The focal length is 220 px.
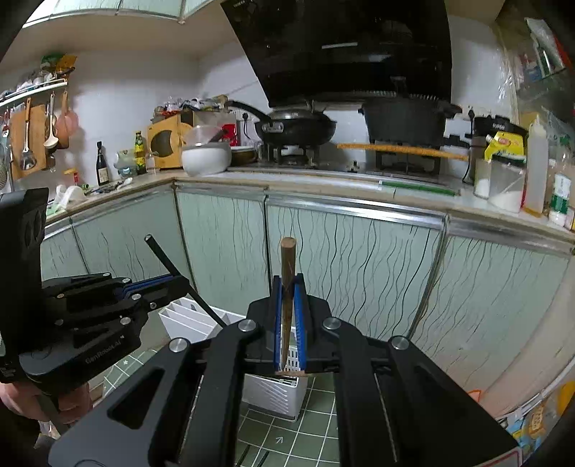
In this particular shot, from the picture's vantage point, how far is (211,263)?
2.724 feet

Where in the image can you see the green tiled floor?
(288, 435)

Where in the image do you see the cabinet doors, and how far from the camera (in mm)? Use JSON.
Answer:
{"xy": [223, 248], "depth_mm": 751}

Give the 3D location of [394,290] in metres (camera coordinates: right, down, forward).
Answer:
(0.263, 0.146, 0.472)

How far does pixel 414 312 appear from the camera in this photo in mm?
457

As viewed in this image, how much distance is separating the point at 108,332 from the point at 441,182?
0.70m

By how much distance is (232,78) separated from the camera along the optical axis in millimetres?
1135

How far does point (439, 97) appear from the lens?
23.75 inches

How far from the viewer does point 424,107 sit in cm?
47.3

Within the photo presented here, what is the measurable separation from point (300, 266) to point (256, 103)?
39.37 inches

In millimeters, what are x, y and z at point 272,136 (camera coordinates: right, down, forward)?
(-43, -329, 733)

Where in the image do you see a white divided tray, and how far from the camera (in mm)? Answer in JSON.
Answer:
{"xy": [187, 316], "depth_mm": 298}

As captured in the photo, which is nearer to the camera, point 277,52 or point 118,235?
point 118,235

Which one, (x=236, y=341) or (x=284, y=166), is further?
(x=284, y=166)

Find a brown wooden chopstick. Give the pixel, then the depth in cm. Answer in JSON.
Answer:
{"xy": [288, 273], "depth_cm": 10.9}

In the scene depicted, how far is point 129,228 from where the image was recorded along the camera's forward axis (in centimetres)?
65.8

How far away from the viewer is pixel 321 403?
0.31m

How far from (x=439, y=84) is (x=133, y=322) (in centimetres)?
102.7

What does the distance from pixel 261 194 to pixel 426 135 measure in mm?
516

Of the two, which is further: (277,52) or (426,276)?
(277,52)

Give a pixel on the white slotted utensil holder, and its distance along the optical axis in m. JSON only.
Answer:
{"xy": [277, 393], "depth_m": 0.234}

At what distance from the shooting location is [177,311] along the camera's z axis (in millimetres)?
307
